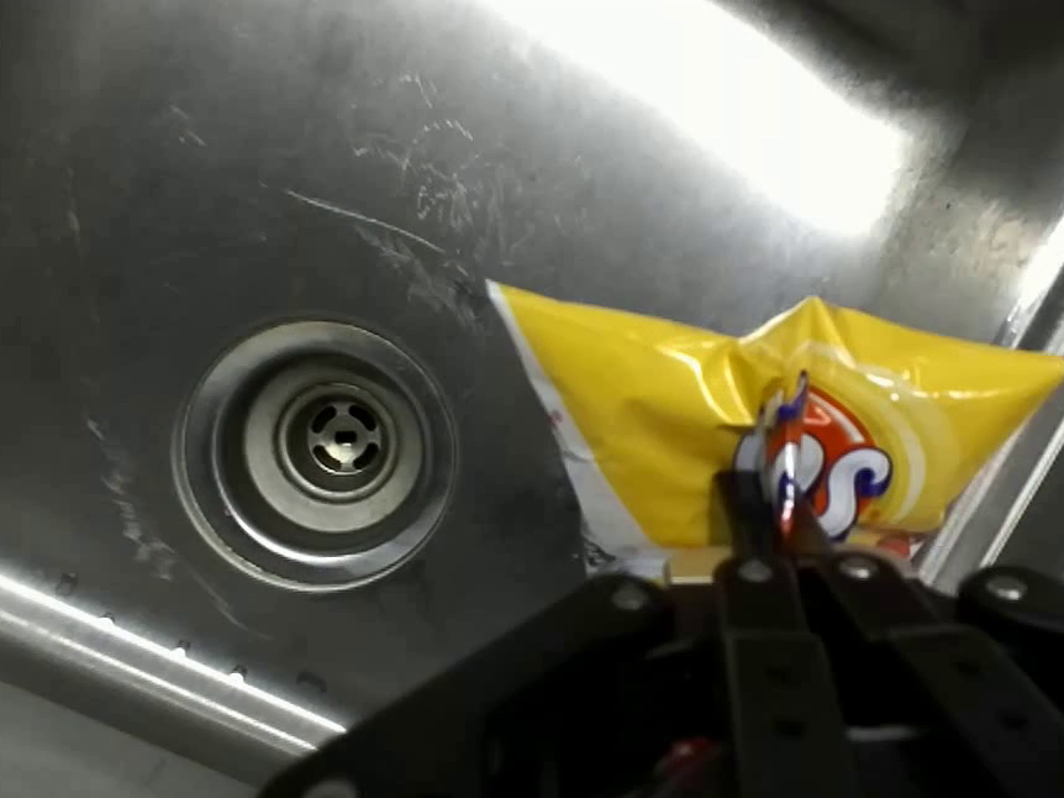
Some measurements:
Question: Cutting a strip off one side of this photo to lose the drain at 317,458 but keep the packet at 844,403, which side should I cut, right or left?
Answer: left

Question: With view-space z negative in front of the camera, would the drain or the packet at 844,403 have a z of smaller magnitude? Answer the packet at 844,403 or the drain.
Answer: the packet

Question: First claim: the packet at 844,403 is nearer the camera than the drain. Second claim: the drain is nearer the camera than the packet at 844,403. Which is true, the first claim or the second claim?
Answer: the first claim

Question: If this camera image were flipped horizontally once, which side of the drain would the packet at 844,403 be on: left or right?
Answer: left

